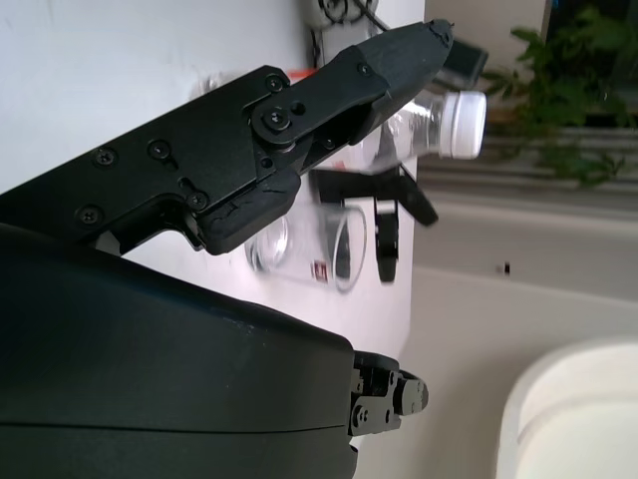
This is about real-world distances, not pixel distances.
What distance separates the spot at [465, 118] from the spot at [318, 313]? 307 millimeters
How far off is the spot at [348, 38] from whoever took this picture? 338 millimeters
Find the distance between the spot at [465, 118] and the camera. 191 millimeters
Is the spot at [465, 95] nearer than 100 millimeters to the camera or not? no
